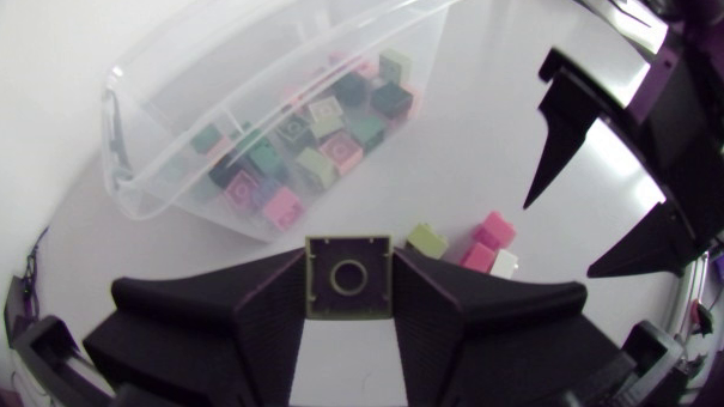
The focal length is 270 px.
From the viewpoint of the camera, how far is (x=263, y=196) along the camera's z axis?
0.183 metres

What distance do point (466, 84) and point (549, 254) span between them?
24.0 centimetres

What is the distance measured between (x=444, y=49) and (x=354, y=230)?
0.309 meters

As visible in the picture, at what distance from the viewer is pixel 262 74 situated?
0.100 metres

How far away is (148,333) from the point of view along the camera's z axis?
1.61 inches

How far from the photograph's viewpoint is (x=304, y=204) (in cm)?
25.1

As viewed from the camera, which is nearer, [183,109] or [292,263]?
[292,263]

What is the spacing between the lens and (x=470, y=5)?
16.51 inches

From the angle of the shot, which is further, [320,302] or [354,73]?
[354,73]

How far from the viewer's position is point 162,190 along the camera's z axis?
0.302ft

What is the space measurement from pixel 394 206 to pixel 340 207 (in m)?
0.053

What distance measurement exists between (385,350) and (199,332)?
0.205m

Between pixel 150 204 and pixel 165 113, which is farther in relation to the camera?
pixel 165 113

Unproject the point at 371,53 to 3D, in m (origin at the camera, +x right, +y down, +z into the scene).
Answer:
(0.007, -0.092, 0.149)

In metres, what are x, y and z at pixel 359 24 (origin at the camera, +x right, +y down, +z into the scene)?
(0.000, -0.088, 0.113)

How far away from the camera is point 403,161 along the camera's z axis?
28.3cm

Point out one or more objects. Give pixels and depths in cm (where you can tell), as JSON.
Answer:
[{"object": "clear container", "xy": [119, 117]}, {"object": "olive-green duplo brick", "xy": [350, 277], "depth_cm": 10.3}]

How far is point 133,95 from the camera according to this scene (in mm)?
166
